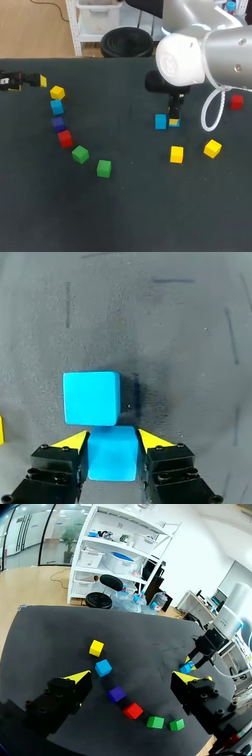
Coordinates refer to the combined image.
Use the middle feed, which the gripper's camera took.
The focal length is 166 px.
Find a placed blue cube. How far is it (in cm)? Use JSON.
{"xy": [91, 397], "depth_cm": 8.8}
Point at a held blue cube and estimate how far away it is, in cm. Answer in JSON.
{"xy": [113, 455], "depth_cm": 8.5}
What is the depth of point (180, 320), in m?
0.111
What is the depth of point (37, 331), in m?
0.123
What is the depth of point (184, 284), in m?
0.111
